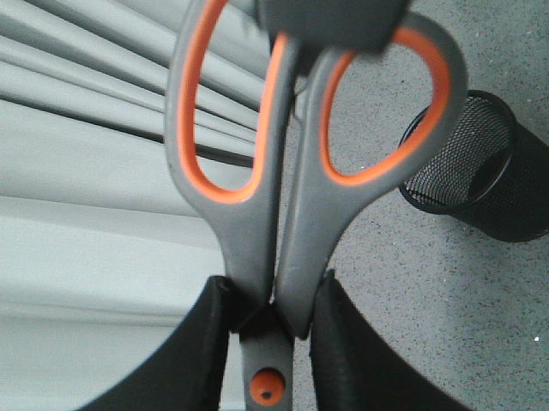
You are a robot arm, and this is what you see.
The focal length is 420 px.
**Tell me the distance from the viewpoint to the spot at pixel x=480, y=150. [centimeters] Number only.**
33

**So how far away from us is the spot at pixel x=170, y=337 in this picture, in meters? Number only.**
0.08

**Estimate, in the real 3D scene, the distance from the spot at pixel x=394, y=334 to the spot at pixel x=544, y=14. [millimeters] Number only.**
314

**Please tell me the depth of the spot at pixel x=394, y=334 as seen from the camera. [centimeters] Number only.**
39

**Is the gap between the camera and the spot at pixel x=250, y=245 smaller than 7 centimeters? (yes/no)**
no

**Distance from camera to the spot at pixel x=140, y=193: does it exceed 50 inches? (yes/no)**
no

